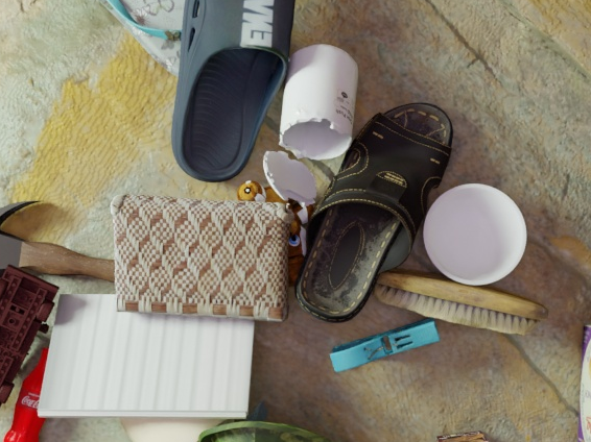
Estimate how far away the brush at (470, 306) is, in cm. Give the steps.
Opposite edges: (377, 281), (543, 318)
True span across the view ≈ 18.5 cm
Span in the image = √((543 − 377)² + (318 − 281)²) = 170 px
Focal length ≈ 960 px
Distance = focal length × true span ÷ span in the image = 960 × 18.5 ÷ 170 = 104.5 cm
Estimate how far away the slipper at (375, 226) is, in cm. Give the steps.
Opposite edges: (423, 103), (322, 320)
True span across the view ≈ 25.0 cm
Span in the image = √((423 − 322)² + (320 − 103)²) = 239 px
Distance = focal length × true span ÷ span in the image = 960 × 25.0 ÷ 239 = 100.4 cm
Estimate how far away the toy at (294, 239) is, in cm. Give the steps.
Opposite edges: (241, 184), (298, 277)
True span across the view ≈ 11.7 cm
Span in the image = √((298 − 241)² + (277 − 184)²) = 109 px
Distance = focal length × true span ÷ span in the image = 960 × 11.7 ÷ 109 = 103.0 cm
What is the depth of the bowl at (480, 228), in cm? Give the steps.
Opposite edges: (422, 233), (526, 233)
True span across the view ≈ 11.3 cm
Span in the image = 526 − 422 = 104 px
Distance = focal length × true span ÷ span in the image = 960 × 11.3 ÷ 104 = 104.3 cm
